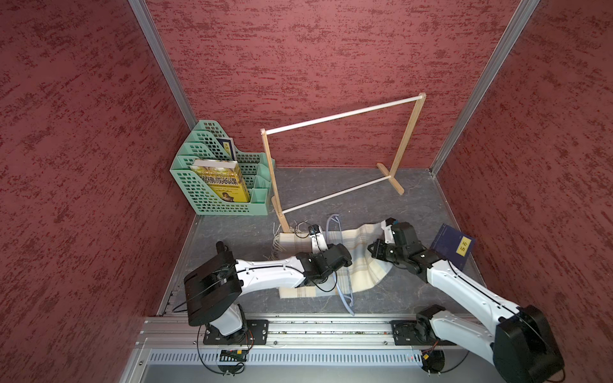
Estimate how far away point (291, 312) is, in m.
0.798
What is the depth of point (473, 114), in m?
0.981
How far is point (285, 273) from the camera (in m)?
0.538
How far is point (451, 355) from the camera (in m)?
0.723
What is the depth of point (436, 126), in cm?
107.2
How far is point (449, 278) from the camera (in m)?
0.539
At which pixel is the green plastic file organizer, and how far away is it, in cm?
(216, 178), 90.1 cm
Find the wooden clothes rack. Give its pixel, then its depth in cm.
(391, 173), 116.2 cm
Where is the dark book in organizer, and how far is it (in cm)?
(228, 143), 110.3 cm
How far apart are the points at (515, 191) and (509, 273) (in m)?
0.281
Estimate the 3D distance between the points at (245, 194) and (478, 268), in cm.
101.6
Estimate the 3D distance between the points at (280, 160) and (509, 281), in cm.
107.0
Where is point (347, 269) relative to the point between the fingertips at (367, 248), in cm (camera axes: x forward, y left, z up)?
1.3, 7.4, -8.4
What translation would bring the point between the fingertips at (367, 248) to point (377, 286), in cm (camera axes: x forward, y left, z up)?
-2.9, -2.7, -13.0
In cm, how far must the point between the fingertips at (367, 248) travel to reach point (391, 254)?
14.3
